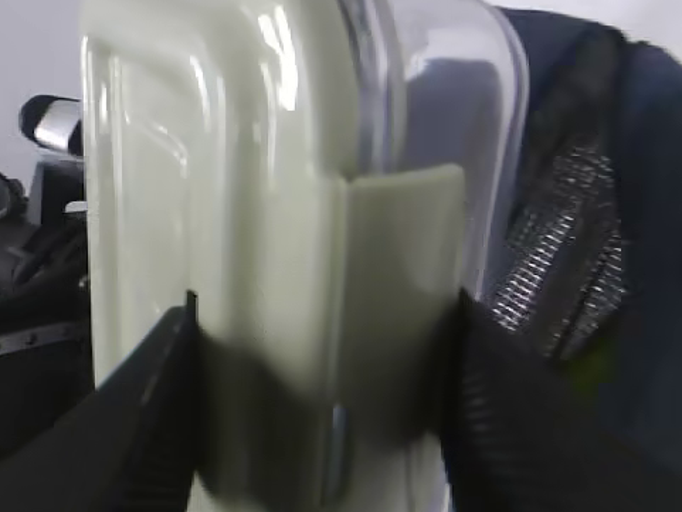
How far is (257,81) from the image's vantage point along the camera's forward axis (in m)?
0.097

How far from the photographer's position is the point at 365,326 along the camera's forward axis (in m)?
0.100

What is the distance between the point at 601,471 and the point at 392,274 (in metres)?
0.038

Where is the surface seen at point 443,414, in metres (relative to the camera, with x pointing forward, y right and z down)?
(0.113, 0.016, 0.025)

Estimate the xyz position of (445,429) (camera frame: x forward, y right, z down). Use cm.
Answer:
(11.3, 1.6, 2.7)

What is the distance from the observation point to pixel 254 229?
0.102 meters

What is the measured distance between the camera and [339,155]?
0.305ft

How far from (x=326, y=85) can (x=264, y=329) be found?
3.7cm

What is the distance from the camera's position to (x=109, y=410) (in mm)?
84

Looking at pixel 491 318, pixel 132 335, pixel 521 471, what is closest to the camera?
pixel 521 471

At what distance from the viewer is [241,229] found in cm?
10.3

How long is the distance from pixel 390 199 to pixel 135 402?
0.041 m

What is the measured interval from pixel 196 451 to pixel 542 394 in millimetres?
51

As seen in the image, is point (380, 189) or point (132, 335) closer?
point (380, 189)

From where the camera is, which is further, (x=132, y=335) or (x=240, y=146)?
(x=132, y=335)

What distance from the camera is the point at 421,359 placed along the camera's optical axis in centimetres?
10.8

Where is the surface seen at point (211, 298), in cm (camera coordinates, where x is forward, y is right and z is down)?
(11.1, -2.1, 0.7)

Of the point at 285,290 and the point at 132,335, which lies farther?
the point at 132,335

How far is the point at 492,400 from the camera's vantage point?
89 mm

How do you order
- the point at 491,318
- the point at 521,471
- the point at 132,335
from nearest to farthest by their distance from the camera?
the point at 521,471
the point at 491,318
the point at 132,335

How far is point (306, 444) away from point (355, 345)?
1.8 centimetres

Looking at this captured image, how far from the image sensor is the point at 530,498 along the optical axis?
74mm
